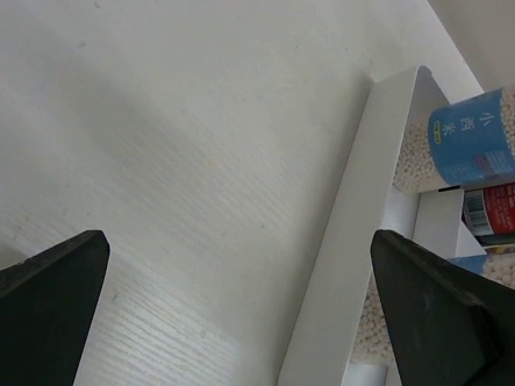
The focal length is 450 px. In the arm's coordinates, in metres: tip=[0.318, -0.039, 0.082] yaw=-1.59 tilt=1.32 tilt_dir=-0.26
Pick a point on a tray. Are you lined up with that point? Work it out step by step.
Tray: at (352, 229)
Where the gripper would land if lowered straight down: (132, 267)
Error right in the picture ~ 0.125 m
Error up in the picture ~ 0.033 m
Picture right, in the arm's axes = (cos(yaw), sin(yaw)) = (cos(-1.59), sin(-1.59)) = (-0.019, -1.000)
Picture up, in the arm's axes = (-sin(yaw), cos(yaw)) = (1.000, -0.019)
Move = error right * picture right + error up * picture up = 0.125 * (-0.019, -1.000) + 0.033 * (1.000, -0.019) = (0.031, -0.126) m
New position = tip + move = (0.318, -0.039) + (0.031, -0.126) = (0.349, -0.165) m
Length of the move = sqrt(0.031**2 + (-0.126)**2) = 0.130 m
Lined up (within 0.02 m)? 0.130 >= 0.02, so no
